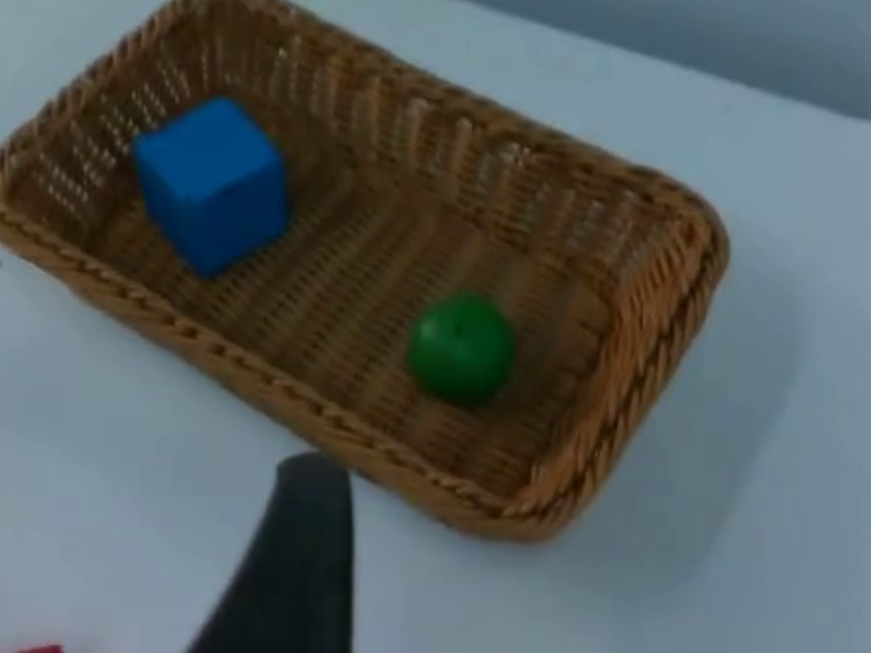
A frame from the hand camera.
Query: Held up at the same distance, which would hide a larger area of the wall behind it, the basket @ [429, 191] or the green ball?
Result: the basket
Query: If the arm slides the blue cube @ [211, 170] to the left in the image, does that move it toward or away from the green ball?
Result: away from
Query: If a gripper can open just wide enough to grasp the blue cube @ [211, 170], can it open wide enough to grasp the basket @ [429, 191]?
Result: no
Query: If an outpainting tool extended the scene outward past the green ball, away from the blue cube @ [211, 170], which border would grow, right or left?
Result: right
